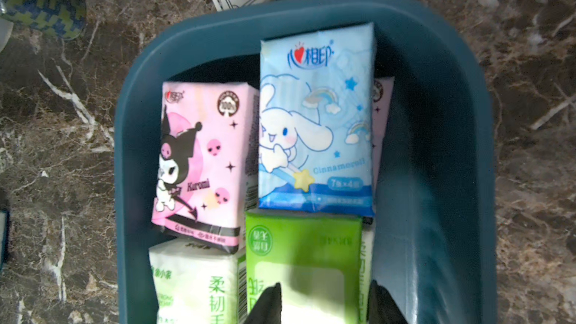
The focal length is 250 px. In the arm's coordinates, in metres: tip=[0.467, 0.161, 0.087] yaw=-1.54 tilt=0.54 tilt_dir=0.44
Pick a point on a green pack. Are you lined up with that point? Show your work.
Green pack: at (303, 252)
Where the gripper would land: (327, 284)
Error right in the image ~ -0.010 m
Error up in the image ~ 0.011 m
Image right, in the arm's axes = (cos(yaw), sin(yaw)) = (cos(-1.54), sin(-1.54)) = (0.031, -1.000)
Image up, in the arm's axes = (-sin(yaw), cos(yaw)) = (1.000, 0.031)
Move = error right * image right + error up * image up = -0.010 * (0.031, -1.000) + 0.011 * (1.000, 0.031) = (0.011, 0.010) m
Goal = tip + move = (0.467, 0.161) + (0.011, 0.010) = (0.478, 0.171) m
Length of the move = sqrt(0.011**2 + 0.010**2) = 0.015 m
Lined up (within 0.02 m)? 0.015 < 0.02, so yes
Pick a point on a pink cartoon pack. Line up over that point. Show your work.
Pink cartoon pack: at (204, 156)
Where the gripper would land: (327, 284)
Error right in the image ~ -0.059 m
Error up in the image ~ 0.050 m
Image right, in the arm's axes = (cos(yaw), sin(yaw)) = (cos(-1.54), sin(-1.54)) = (0.031, -1.000)
Image up, in the arm's axes = (-sin(yaw), cos(yaw)) = (1.000, 0.031)
Move = error right * image right + error up * image up = -0.059 * (0.031, -1.000) + 0.050 * (1.000, 0.031) = (0.048, 0.061) m
Goal = tip + move = (0.467, 0.161) + (0.048, 0.061) = (0.515, 0.222) m
Length of the move = sqrt(0.048**2 + 0.061**2) = 0.078 m
Lined up before the move (within 0.02 m)? 0.078 >= 0.02, so no
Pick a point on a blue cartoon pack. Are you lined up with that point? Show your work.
Blue cartoon pack: at (315, 124)
Where the gripper would land: (327, 284)
Error right in the image ~ -0.005 m
Error up in the image ~ 0.062 m
Image right, in the arm's axes = (cos(yaw), sin(yaw)) = (cos(-1.54), sin(-1.54)) = (0.031, -1.000)
Image up, in the arm's axes = (-sin(yaw), cos(yaw)) = (1.000, 0.031)
Move = error right * image right + error up * image up = -0.005 * (0.031, -1.000) + 0.062 * (1.000, 0.031) = (0.062, 0.007) m
Goal = tip + move = (0.467, 0.161) + (0.062, 0.007) = (0.529, 0.168) m
Length of the move = sqrt(0.062**2 + 0.007**2) = 0.062 m
Lined up (within 0.02 m)? 0.062 >= 0.02, so no
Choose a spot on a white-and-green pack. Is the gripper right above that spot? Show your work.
White-and-green pack: at (191, 294)
Where the gripper would land: (327, 284)
Error right in the image ~ -0.066 m
Error up in the image ~ -0.012 m
Image right, in the arm's axes = (cos(yaw), sin(yaw)) = (cos(-1.54), sin(-1.54)) = (0.031, -1.000)
Image up, in the arm's axes = (-sin(yaw), cos(yaw)) = (1.000, 0.031)
Move = error right * image right + error up * image up = -0.066 * (0.031, -1.000) + (-0.012) * (1.000, 0.031) = (-0.014, 0.066) m
Goal = tip + move = (0.467, 0.161) + (-0.014, 0.066) = (0.453, 0.227) m
Length of the move = sqrt((-0.014)**2 + 0.066**2) = 0.067 m
Lined up (within 0.02 m)? 0.067 >= 0.02, so no
